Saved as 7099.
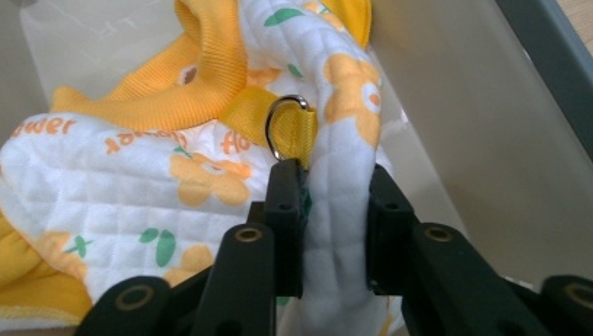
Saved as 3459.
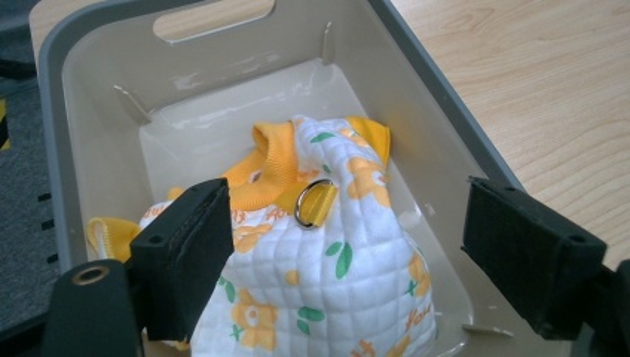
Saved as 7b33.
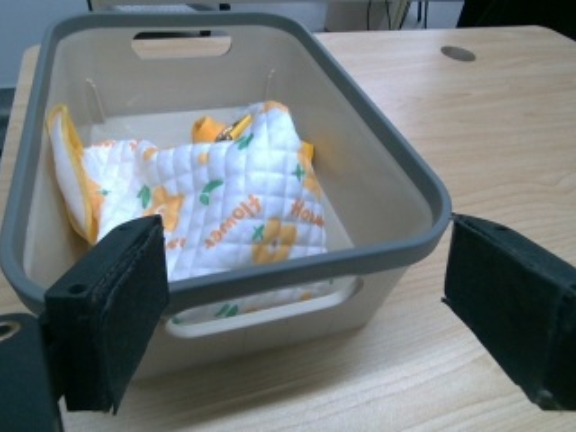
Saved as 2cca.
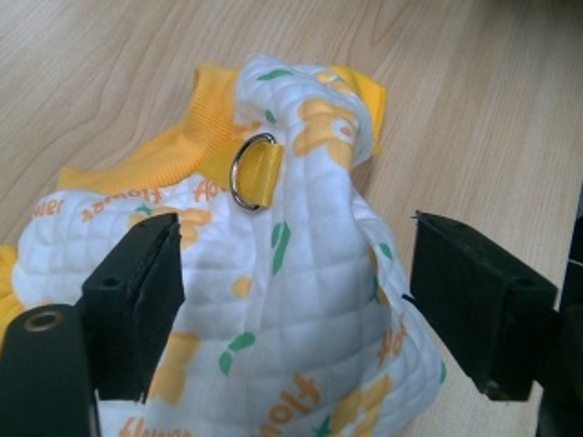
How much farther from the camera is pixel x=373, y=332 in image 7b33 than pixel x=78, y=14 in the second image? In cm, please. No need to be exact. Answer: 5 cm
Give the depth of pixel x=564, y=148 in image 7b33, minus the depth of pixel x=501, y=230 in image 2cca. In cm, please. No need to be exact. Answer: 20 cm
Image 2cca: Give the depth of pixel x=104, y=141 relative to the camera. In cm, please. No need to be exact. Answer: roughly 20 cm
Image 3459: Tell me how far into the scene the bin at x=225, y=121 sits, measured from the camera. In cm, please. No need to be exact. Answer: roughly 26 cm
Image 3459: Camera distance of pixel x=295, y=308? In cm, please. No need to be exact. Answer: roughly 14 cm
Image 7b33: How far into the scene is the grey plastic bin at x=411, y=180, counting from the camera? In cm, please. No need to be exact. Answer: roughly 21 cm
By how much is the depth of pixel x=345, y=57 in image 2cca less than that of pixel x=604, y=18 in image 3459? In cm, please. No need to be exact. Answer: 8 cm
